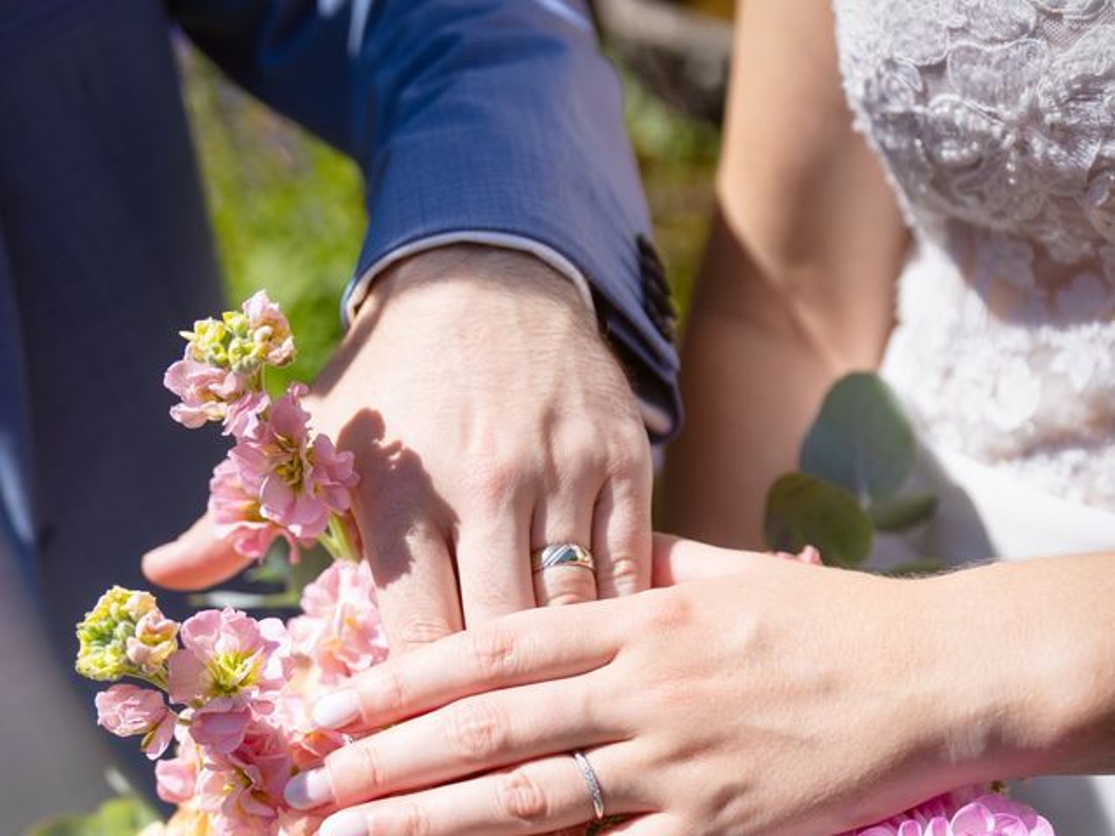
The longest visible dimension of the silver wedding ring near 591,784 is two centimetres.
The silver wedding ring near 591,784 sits forty-seven centimetres from the camera.
